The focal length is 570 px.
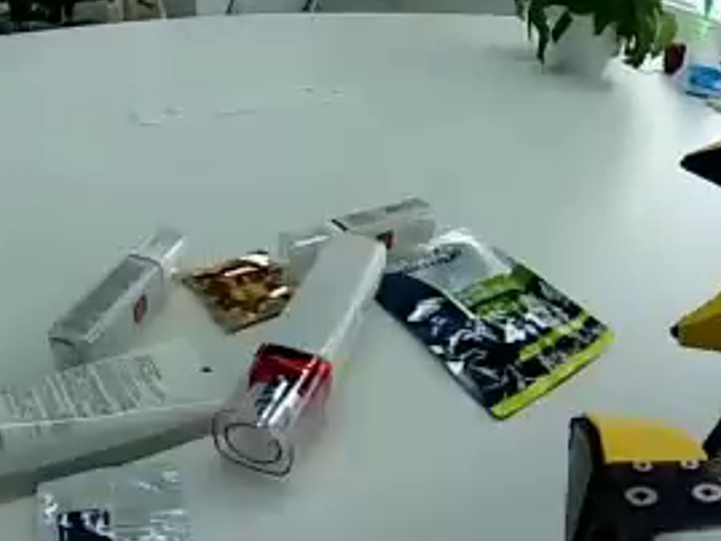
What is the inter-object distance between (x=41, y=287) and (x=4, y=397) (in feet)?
0.42

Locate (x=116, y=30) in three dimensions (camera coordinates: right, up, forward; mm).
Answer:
(-467, 465, 960)

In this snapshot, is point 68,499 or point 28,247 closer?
point 68,499

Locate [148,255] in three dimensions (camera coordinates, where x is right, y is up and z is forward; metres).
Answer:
(-0.128, 0.007, 0.330)

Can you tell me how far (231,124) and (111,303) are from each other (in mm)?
364

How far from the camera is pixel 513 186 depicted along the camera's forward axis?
0.55 meters

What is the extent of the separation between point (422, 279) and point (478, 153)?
26.9 centimetres

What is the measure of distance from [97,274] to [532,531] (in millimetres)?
306

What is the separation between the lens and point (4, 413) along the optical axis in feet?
0.70

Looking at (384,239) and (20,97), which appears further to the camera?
(20,97)

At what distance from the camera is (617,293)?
1.354 feet

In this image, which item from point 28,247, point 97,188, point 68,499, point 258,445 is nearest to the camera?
point 68,499

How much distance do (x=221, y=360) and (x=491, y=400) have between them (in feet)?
0.50

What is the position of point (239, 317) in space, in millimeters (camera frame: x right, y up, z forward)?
(-72, -29, 339)

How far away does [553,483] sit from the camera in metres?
0.27

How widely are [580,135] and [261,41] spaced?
22.79 inches

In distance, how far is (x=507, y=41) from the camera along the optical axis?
121.7 centimetres

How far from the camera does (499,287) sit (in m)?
0.39

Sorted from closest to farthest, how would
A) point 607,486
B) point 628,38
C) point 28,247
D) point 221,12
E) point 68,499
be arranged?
1. point 607,486
2. point 68,499
3. point 28,247
4. point 628,38
5. point 221,12

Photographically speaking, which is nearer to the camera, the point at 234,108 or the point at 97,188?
the point at 97,188

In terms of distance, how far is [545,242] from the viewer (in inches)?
18.33

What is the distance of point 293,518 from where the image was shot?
9.26 inches

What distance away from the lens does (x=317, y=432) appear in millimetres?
279
